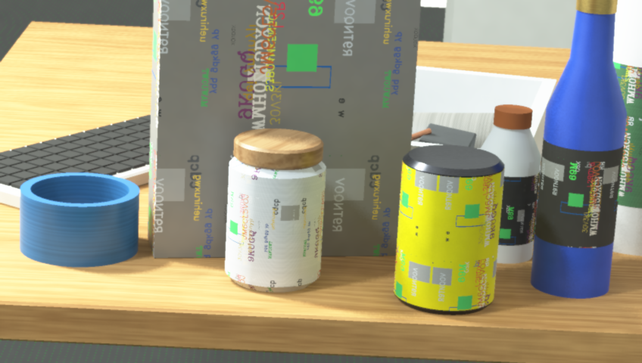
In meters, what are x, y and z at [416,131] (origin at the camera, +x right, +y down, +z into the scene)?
(0.085, -0.045, 1.602)

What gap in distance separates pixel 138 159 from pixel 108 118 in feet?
0.695

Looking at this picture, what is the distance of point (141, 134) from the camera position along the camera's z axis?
65.62 inches

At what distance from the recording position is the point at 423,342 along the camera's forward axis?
4.208 feet

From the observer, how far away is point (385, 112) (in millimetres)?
1380

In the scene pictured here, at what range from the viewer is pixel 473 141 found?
5.079 ft

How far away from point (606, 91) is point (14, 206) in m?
0.503

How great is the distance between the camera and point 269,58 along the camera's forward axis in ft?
4.433

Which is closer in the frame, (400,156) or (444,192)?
(444,192)

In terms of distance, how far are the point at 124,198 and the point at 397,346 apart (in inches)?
9.61

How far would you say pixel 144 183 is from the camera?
1.567 meters

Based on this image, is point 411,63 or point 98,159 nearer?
point 411,63

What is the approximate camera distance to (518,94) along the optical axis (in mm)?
1721

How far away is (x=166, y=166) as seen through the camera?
1.360 metres

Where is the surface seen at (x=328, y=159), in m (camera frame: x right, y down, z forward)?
(0.006, -0.017, 1.383)

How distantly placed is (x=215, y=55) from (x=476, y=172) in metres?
0.223

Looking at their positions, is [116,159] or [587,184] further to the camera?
[116,159]

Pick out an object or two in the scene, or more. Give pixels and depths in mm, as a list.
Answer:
- can [448, 229]: 1271 mm
